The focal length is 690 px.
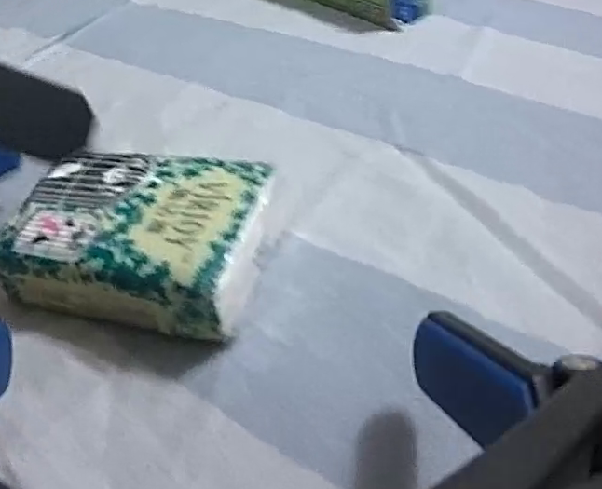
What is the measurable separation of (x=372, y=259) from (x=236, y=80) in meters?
0.132

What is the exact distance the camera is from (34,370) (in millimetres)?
176

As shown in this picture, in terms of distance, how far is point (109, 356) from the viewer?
0.180 meters

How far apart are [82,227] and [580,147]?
0.176m

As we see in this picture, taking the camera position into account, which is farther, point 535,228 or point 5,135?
point 535,228

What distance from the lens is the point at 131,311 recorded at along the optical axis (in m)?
0.182

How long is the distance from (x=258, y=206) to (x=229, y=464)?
7.3 cm

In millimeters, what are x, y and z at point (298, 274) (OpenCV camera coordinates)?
(-1, 9, 201)

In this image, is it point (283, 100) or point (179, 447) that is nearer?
point (179, 447)

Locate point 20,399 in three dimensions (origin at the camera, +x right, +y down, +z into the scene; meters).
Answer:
(-0.072, 0.042, 0.168)

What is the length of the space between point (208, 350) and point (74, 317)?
0.042 metres

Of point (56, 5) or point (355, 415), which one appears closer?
point (355, 415)

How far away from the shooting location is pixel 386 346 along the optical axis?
178mm

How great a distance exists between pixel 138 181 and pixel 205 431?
8.1cm

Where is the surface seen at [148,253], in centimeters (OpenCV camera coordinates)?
(-3.9, 0.3, 17.7)

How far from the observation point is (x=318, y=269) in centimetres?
20.2

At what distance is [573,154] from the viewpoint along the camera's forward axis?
23.9 cm

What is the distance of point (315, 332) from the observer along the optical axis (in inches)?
7.23

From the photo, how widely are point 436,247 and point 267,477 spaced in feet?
0.294

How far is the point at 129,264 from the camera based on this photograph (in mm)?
175

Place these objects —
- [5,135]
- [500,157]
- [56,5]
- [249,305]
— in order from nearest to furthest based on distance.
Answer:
[5,135] → [249,305] → [500,157] → [56,5]

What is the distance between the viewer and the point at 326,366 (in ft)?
0.572

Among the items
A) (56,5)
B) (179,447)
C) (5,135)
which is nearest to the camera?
(5,135)
